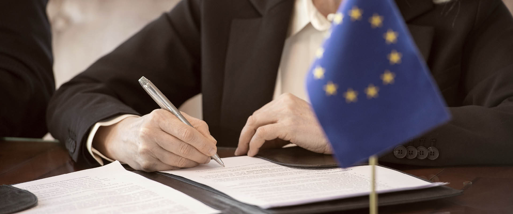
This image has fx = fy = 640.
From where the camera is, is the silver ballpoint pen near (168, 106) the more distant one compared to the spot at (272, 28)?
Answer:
no
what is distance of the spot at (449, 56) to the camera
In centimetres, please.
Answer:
About 89.9 cm.
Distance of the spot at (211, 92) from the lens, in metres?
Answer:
0.975 m or so.
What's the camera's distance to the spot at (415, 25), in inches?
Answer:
About 35.8 in.
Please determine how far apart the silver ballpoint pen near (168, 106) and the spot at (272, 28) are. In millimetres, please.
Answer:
roughly 295 mm
